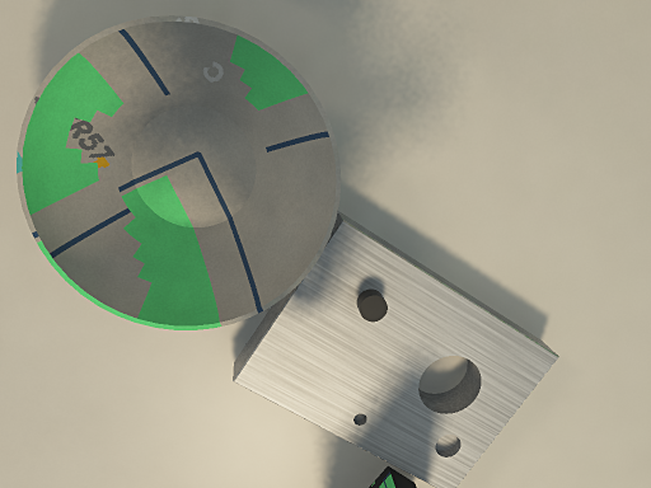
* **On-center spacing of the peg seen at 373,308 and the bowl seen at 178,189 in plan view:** 8.2 centimeters
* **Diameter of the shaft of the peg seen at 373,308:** 1.1 centimeters
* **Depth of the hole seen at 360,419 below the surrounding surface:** 0.4 centimeters
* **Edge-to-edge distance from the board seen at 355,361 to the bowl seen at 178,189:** 1.5 centimeters
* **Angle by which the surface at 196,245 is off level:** 46°
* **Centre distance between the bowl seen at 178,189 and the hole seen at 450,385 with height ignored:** 13.2 centimeters
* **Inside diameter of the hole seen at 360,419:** 0.5 centimeters
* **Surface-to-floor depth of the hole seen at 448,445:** 0.5 centimeters
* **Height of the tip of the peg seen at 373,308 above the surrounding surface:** 0.7 centimeters
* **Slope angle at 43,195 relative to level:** 60°
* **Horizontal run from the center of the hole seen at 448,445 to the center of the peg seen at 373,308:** 7.5 centimeters
